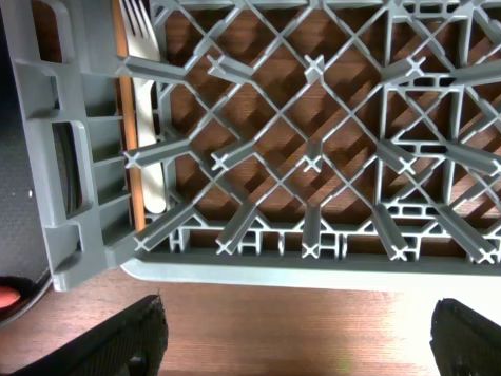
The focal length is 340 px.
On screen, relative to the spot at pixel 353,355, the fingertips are higher.
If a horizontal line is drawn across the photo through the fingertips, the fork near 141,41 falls above it.
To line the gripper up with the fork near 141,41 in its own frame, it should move 0.118 metres left and 0.066 metres up.
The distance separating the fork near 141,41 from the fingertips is 0.242 metres.
